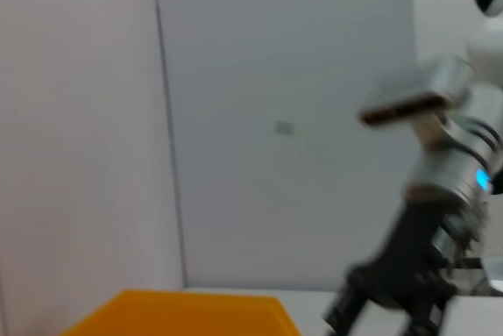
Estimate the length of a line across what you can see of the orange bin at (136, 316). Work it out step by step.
Actual size ≈ 19.6 cm
Edge pixels: (90, 315), (287, 315)
Apparent size = 287 - 90 = 197 px
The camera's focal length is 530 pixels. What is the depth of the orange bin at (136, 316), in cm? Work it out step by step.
Distance from the camera = focal length · actual size / apparent size = 530 · 19.6 / 197 = 52.7 cm
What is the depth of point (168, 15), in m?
0.884
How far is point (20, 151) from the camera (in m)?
0.570
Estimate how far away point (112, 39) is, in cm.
75.6
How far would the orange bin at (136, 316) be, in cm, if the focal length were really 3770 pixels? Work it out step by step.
Distance from the camera = focal length · actual size / apparent size = 3770 · 19.6 / 197 = 375.1 cm
